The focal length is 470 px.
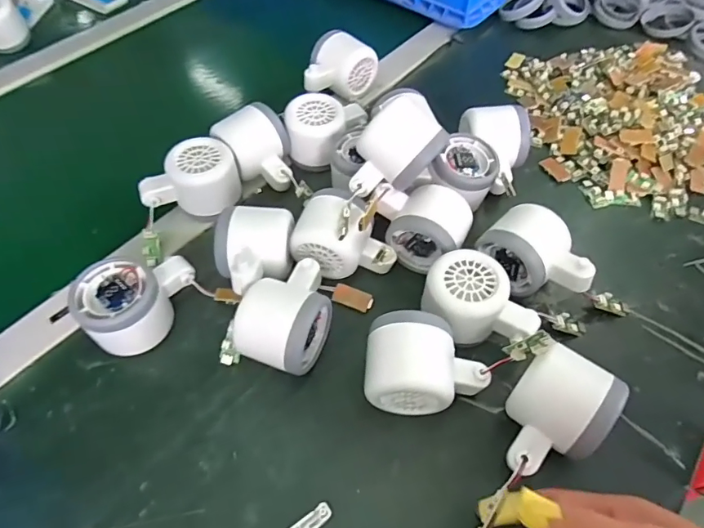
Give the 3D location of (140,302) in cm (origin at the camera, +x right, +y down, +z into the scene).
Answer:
(-14.8, 2.7, 33.0)

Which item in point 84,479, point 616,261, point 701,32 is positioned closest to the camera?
point 84,479

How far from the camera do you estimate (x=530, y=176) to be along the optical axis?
18.44 inches

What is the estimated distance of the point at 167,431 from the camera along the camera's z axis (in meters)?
0.326

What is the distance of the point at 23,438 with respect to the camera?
0.324 metres

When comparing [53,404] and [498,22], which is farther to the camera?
[498,22]

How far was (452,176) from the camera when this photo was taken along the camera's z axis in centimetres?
39.8

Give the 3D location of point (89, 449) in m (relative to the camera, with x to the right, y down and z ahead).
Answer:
(-0.178, 0.126, 0.319)

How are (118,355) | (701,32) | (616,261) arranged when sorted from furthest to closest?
1. (701,32)
2. (616,261)
3. (118,355)

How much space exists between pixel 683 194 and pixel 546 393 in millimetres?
273

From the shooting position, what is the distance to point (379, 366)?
1.021ft

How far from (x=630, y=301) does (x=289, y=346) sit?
0.283m

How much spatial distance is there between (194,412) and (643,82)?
556 mm

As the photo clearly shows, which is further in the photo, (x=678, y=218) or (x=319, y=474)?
(x=678, y=218)

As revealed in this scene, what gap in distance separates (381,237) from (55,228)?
1.666 ft

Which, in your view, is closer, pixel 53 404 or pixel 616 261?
pixel 53 404

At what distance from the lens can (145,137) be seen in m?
0.794

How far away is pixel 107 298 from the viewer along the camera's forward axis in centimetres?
33.3

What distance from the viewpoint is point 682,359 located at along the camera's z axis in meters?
0.352

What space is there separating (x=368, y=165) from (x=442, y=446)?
0.714 ft

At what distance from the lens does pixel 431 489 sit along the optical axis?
30.3cm

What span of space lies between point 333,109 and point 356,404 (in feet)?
0.886

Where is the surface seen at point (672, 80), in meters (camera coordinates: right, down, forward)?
(0.348, -0.199, 0.512)
